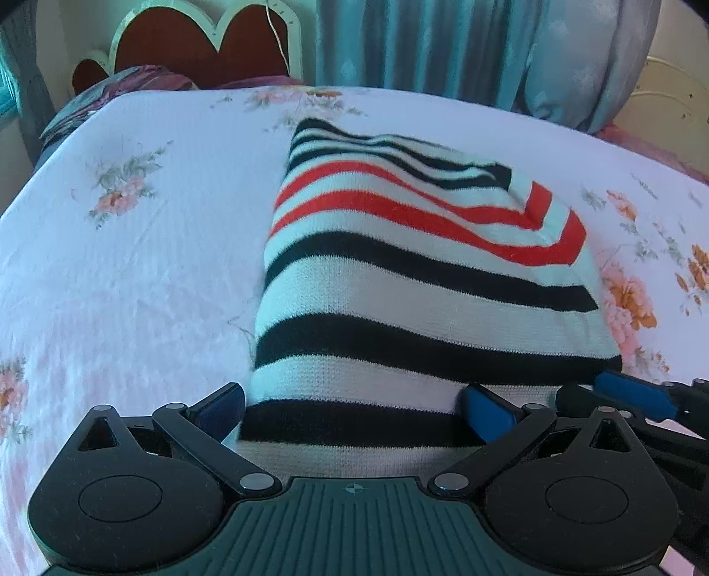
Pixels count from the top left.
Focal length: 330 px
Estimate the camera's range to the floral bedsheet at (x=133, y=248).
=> 240 mm.
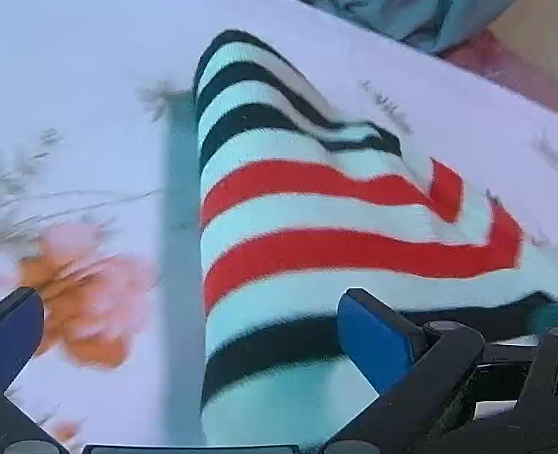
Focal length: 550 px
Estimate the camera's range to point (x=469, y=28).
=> 1446 mm.
